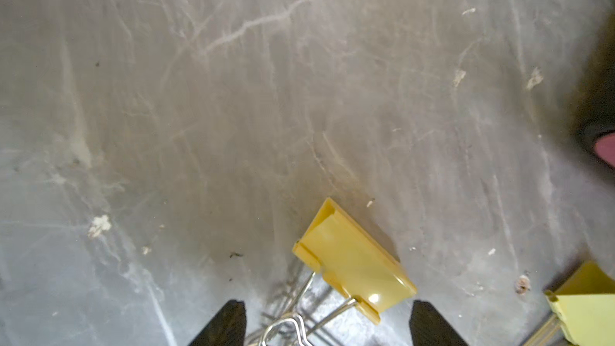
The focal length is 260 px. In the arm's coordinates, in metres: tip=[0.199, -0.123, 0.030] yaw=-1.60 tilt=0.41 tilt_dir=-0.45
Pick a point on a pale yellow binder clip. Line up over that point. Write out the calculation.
Pale yellow binder clip: pixel (597, 315)
Going straight down, the gripper lands at: (312, 275)
Offset right in the image ≈ 0.150 m
Offset up in the image ≈ -0.027 m
Image right, in the arm's axes = (cos(yaw), sin(yaw)) = (cos(-1.60), sin(-1.60)) = (-0.029, -1.000)
Image up, in the arm's axes = (-sin(yaw), cos(yaw)) = (1.000, -0.029)
Move = offset right × image right + offset up × image up = 0.150 × (-0.029, -1.000) + (-0.027) × (1.000, -0.029) = (-0.031, -0.149) m
Target = tip + move = (0.199, -0.123) + (-0.031, -0.149) = (0.168, -0.272) m
Length of the move = √((-0.031)² + (-0.149)²) = 0.152 m
Lined up already (within 0.02 m)? 0.152 ≥ 0.02, so no
